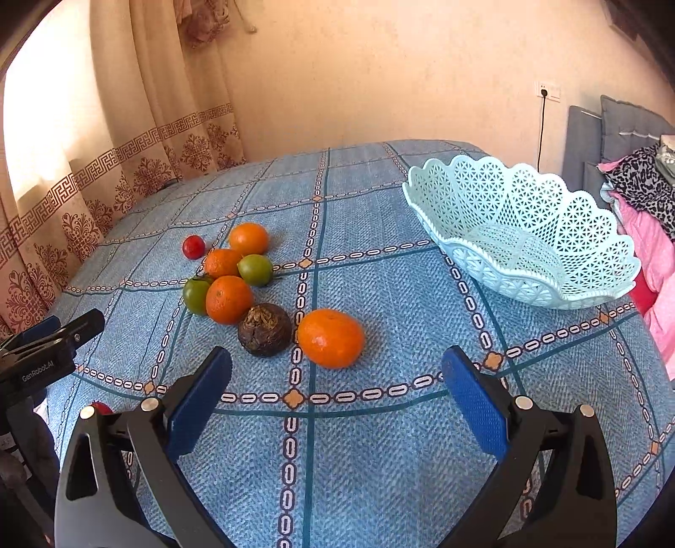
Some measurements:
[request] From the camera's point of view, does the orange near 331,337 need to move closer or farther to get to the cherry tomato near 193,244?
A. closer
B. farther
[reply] B
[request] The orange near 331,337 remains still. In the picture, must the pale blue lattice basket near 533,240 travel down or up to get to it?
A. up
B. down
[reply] B
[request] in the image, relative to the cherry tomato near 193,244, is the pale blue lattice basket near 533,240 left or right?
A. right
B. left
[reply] A
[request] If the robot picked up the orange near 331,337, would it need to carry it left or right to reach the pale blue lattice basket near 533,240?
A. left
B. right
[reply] B
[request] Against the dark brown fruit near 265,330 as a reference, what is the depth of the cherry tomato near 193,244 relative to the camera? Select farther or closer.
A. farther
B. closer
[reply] A
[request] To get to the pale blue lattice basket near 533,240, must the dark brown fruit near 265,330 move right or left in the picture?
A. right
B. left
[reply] A
